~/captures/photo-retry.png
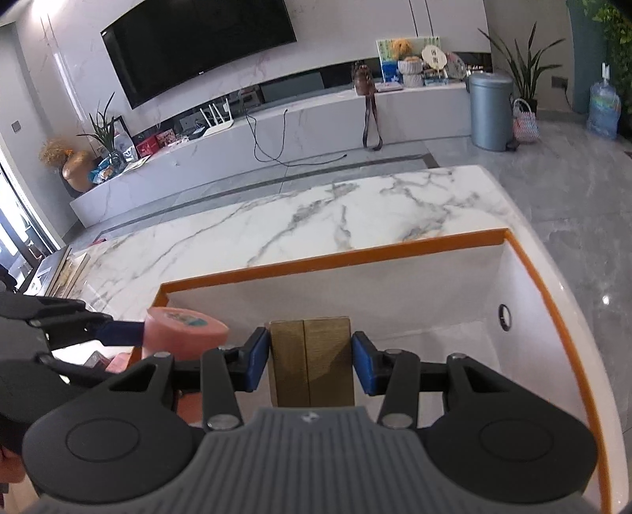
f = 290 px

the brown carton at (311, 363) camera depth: 13.8 centimeters.
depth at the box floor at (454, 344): 25.6 centimeters.
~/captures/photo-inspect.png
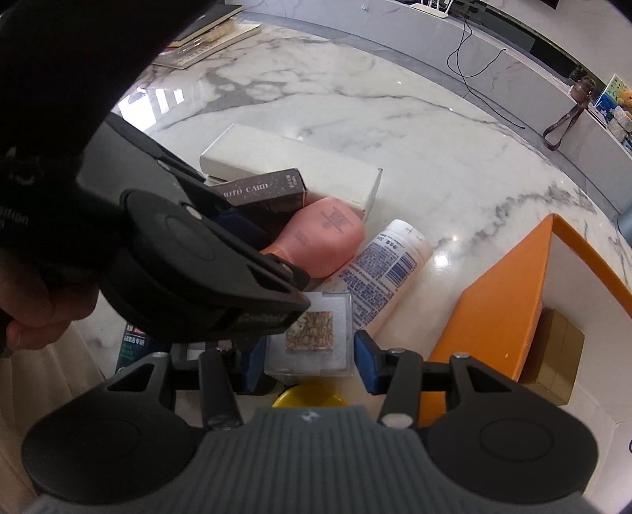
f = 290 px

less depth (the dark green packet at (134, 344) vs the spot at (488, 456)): The spot at (488, 456).
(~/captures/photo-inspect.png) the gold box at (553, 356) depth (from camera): 14.6 centimeters.
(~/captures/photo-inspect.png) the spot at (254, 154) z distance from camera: 24.6 centimeters.
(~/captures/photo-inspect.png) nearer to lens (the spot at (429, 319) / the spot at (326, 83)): The spot at (429, 319).
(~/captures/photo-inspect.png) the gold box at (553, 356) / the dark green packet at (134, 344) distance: 28.8 centimeters.
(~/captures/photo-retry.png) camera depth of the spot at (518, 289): 17.8 centimeters.
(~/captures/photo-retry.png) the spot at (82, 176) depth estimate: 184.4 centimeters.
